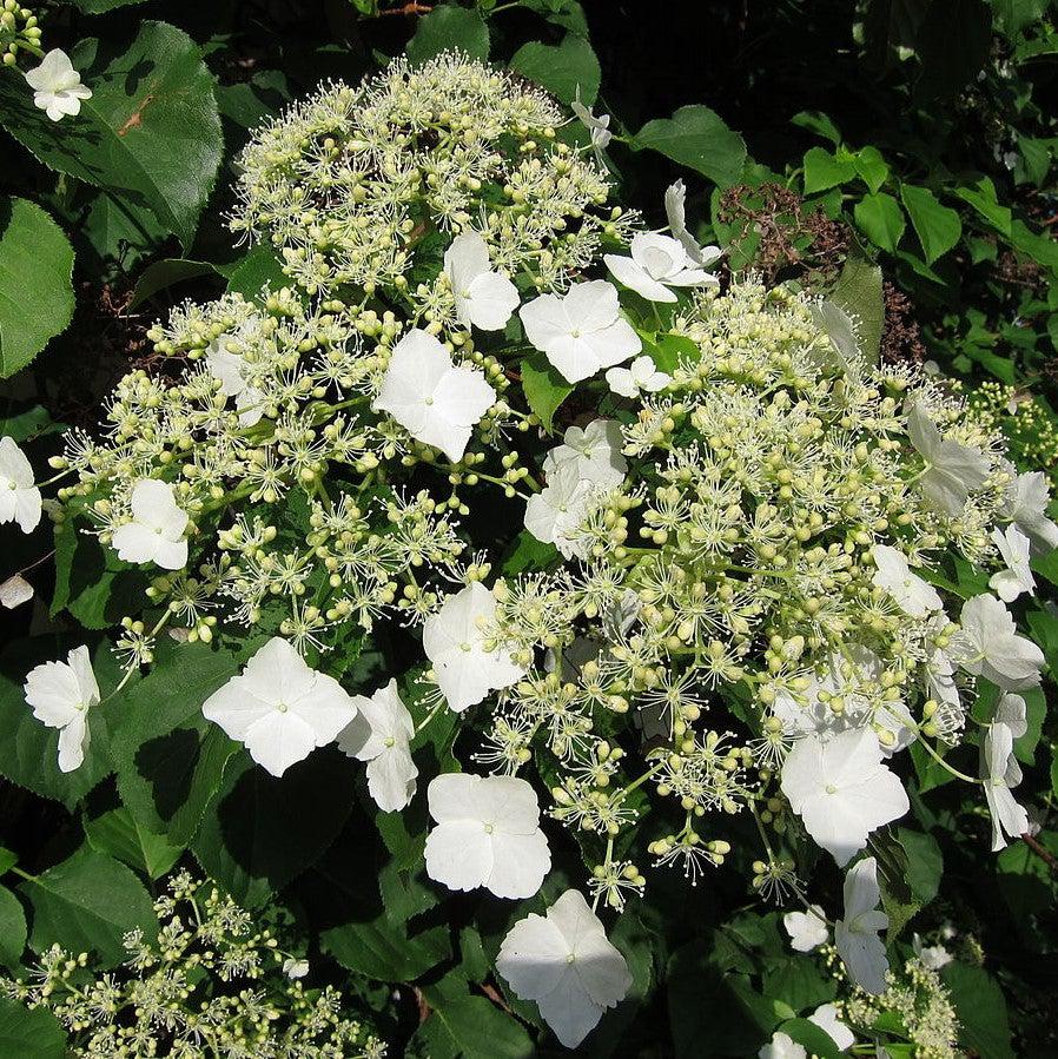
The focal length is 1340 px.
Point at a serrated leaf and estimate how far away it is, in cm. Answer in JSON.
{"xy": [88, 906], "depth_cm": 43.9}
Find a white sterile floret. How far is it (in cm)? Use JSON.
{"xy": [564, 967], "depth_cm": 34.6}
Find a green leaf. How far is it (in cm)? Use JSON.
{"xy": [172, 740], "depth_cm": 34.7}
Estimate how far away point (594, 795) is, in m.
0.330
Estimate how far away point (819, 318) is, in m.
0.371
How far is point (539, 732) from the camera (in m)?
0.350
